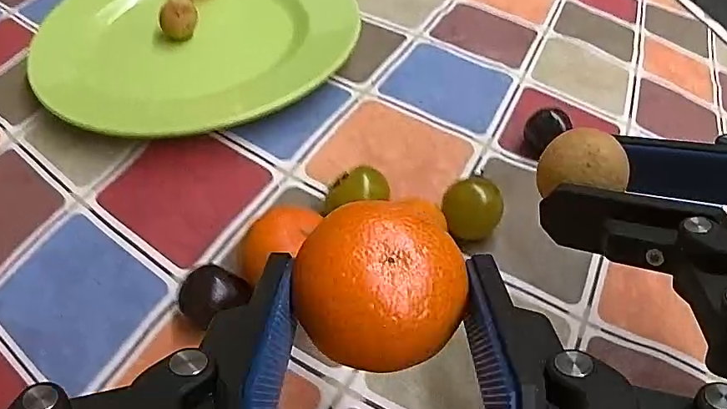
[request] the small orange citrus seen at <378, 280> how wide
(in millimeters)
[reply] Roughly 38 mm.
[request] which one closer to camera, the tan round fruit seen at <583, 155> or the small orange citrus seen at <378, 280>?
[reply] The nearer one is the small orange citrus.
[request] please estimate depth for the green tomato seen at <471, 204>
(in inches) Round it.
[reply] Its depth is about 9 in.
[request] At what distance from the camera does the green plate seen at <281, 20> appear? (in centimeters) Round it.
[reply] I'd say 34 cm.
